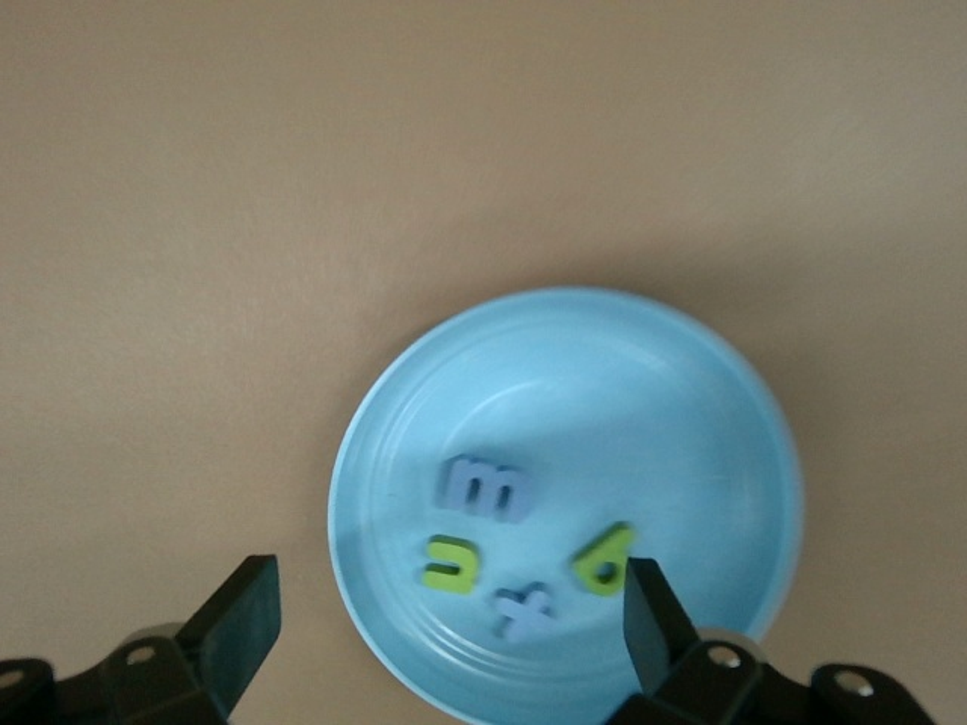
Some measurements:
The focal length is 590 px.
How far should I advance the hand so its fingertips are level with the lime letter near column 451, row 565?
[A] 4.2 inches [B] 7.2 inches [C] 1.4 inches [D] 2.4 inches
A
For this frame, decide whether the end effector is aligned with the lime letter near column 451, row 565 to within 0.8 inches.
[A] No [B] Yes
A
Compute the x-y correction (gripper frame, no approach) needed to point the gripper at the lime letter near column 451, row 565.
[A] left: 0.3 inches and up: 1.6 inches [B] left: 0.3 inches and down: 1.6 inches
B
